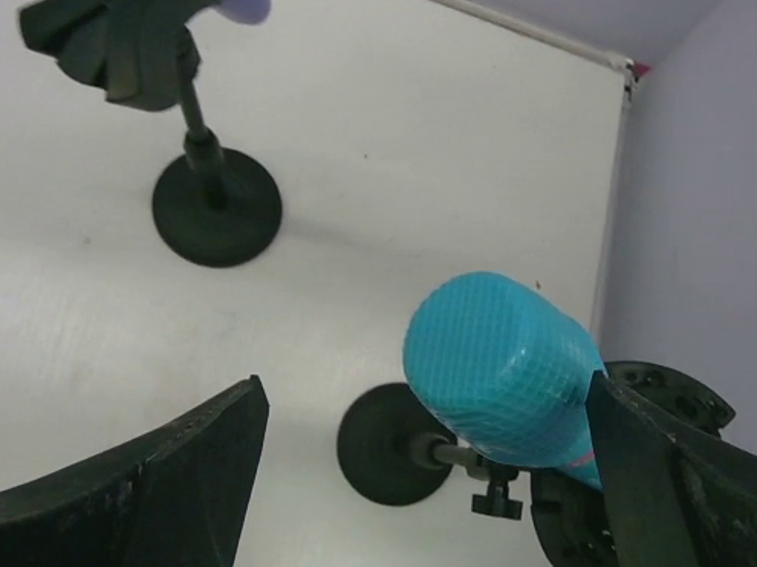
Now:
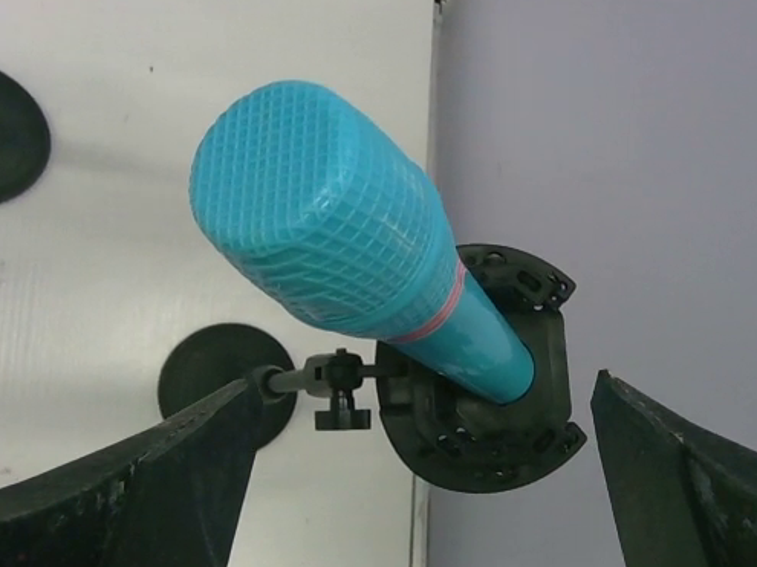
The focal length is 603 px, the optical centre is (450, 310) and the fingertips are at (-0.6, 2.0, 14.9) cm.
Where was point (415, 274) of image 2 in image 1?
[570, 430]
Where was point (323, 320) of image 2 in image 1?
[494, 456]
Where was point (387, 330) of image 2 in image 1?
[544, 464]
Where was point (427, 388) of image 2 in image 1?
[576, 497]
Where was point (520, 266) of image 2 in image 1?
[679, 391]
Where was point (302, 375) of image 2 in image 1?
[464, 453]
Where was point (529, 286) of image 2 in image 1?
[686, 411]
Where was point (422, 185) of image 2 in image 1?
[585, 352]
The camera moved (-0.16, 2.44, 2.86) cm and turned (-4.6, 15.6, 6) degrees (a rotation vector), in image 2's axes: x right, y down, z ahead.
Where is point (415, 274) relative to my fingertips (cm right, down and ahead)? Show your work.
In image 1: (570, 430)
Lens distortion: small
Without the rotation = (570, 430) rotated by (4.6, -15.6, -6) degrees = (413, 374)
Shift in y = 374 − 274 = 100 px
Pixels from centre = 374 − 310 = 64 px
Depth = (focal length × move down − pixels from centre × move ahead) / shift = (603 × 2.44 − 64 × 2.86) / 100 = (1471.32 − 183.04) / 100 = 1288.28 / 100 = 12.9 cm
Right of the camera = (x − centre x) × depth / focal length = (415 − 450) × 12.9 / 603 = -0.7 cm
Down from the camera = (y − centre y) × depth / focal length = (274 − 310) × 12.9 / 603 = -0.8 cm
Offset = (right, down, depth) − fingertips = (-0.7, -0.8, 12.9) − (-0.6, 2.0, 14.9) = (-0.1, -2.8, -2.0) cm
Between the fingers? no
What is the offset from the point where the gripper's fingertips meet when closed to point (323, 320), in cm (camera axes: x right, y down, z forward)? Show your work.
In image 1: (494, 456)
Lens distortion: small
Without the rotation = (494, 456) rotated by (4.6, -15.6, -6) degrees = (342, 410)
Shift in y = 410 − 320 = 90 px
Pixels from centre = 410 − 310 = 100 px
Depth = (focal length × move down − pixels from centre × move ahead) / shift = (603 × 2.44 − 100 × 2.86) / 90 = (1471.32 − 286) / 90 = 1185.32 / 90 = 13.2 cm
Right of the camera = (x − centre x) × depth / focal length = (323 − 450) × 13.2 / 603 = -2.8 cm
Down from the camera = (y − centre y) × depth / focal length = (320 − 310) × 13.2 / 603 = 0.2 cm
Offset = (right, down, depth) − fingertips = (-2.8, 0.2, 13.2) − (-0.6, 2.0, 14.9) = (-2.2, -1.8, -1.7) cm
Between the fingers? no
